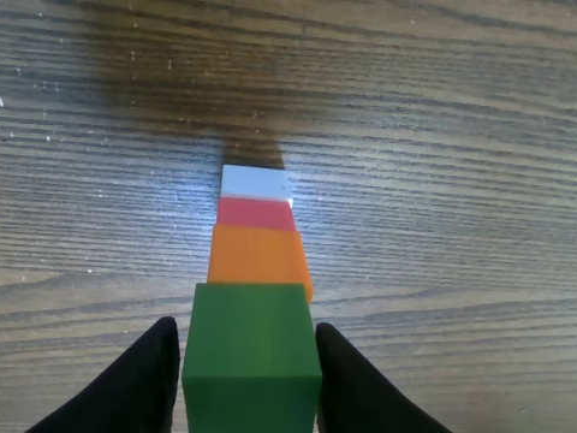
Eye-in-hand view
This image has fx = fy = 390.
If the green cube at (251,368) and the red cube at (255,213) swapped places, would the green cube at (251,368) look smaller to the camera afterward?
yes
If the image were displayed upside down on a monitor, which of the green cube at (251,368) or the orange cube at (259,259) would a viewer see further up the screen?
the green cube
